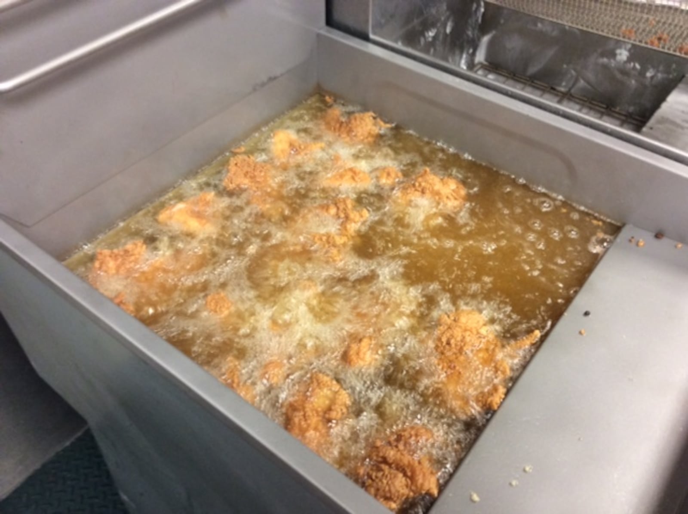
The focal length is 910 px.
To grasp the fried chicken piece at (474, 361), what opening width is needed?
A. 10.0 cm
B. 19.5 cm
Answer: A.
